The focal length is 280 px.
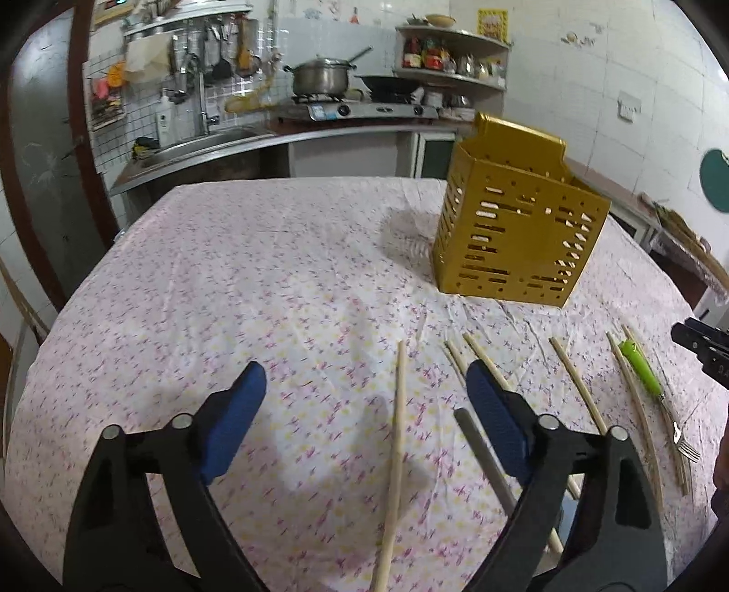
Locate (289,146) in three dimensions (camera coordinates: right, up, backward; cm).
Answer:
(-25.1, 48.5, -83.3)

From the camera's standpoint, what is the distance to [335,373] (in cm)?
18.9

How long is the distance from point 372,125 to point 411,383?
3.431 ft

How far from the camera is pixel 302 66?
0.840 metres

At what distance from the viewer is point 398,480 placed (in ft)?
0.443

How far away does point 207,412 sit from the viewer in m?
0.074

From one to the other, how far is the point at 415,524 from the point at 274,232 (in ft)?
1.031

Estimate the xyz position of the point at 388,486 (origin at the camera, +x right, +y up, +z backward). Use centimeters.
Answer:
(1.4, -11.1, -13.2)

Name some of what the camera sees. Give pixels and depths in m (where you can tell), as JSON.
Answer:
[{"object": "green frog handle", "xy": [645, 374]}, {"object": "yellow perforated utensil holder", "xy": [515, 237], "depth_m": 0.213}, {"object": "dark door", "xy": [40, 159]}]

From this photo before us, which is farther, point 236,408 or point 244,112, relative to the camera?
point 244,112

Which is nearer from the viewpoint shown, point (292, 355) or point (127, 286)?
point (292, 355)

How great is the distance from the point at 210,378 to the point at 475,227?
236 millimetres

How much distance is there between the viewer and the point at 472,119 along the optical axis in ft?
5.134

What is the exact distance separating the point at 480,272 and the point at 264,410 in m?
0.210

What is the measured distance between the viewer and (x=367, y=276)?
10.52 inches

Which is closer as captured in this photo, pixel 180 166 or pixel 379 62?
pixel 180 166

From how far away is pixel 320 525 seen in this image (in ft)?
0.362

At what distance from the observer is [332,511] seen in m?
0.118
